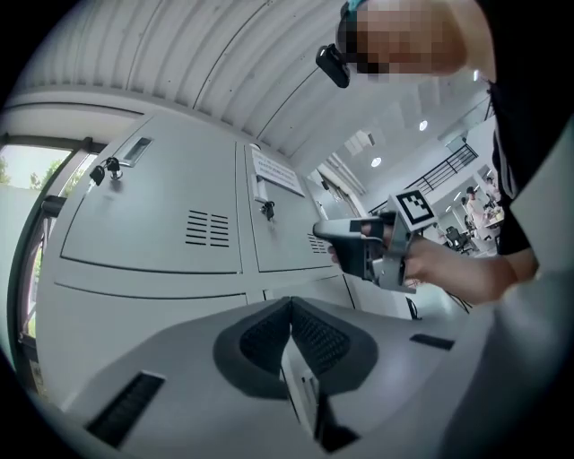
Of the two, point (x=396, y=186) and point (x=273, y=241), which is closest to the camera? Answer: point (x=273, y=241)
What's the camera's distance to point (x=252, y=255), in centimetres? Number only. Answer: 23.1
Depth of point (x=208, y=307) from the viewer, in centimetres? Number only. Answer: 14.3
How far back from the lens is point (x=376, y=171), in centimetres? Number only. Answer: 475.2
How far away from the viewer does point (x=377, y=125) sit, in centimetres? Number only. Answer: 310.6
